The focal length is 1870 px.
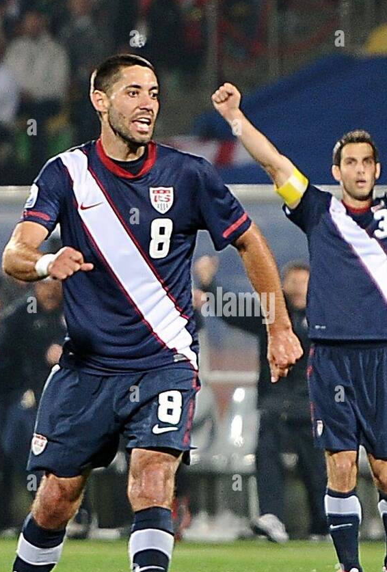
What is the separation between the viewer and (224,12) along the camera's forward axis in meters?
17.1

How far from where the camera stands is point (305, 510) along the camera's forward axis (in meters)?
11.8

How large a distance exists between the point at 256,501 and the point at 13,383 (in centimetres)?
176

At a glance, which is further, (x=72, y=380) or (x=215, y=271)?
(x=215, y=271)

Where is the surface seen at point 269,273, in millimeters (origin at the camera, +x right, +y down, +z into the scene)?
(233, -40, 5710)

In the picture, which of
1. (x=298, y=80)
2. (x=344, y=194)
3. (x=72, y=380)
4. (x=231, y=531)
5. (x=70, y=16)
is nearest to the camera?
(x=72, y=380)

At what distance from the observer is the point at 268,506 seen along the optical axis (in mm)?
11825

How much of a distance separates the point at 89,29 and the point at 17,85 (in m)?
0.84

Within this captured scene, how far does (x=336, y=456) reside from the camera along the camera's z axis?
7970 millimetres

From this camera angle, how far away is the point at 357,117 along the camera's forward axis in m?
13.9

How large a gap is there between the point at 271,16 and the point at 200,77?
94 centimetres

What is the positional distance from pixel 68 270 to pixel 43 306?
7.01 metres

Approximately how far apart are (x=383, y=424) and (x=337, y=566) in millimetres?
2072

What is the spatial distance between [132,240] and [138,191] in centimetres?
16

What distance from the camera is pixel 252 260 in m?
5.72

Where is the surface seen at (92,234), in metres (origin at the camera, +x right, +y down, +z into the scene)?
(-0.31, -0.16, 5.73)

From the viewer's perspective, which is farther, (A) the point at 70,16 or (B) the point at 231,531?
(A) the point at 70,16

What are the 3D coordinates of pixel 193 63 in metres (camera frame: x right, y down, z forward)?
(0.00, -1.98, 16.72)

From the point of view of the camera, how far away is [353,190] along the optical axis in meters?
8.05

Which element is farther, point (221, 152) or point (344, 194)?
point (221, 152)

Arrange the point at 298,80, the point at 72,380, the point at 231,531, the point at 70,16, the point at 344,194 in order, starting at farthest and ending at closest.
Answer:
the point at 70,16, the point at 298,80, the point at 231,531, the point at 344,194, the point at 72,380

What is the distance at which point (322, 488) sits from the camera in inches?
464

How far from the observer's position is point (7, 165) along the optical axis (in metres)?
16.4
